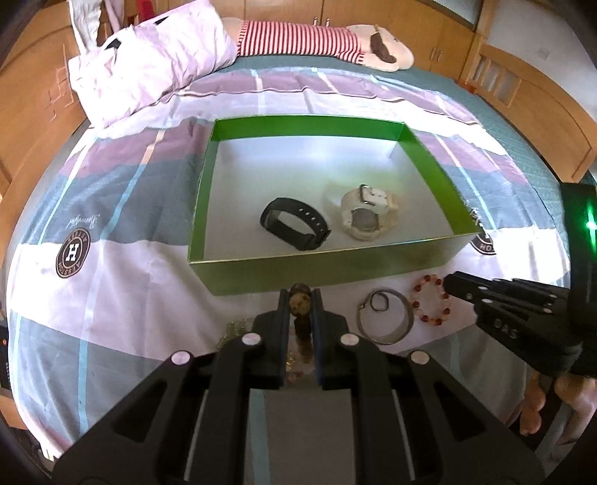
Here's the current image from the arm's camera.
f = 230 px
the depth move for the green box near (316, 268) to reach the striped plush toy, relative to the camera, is farther
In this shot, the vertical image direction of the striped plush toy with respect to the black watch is up.
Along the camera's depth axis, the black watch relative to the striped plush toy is closer.
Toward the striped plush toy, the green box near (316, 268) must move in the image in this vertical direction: up.
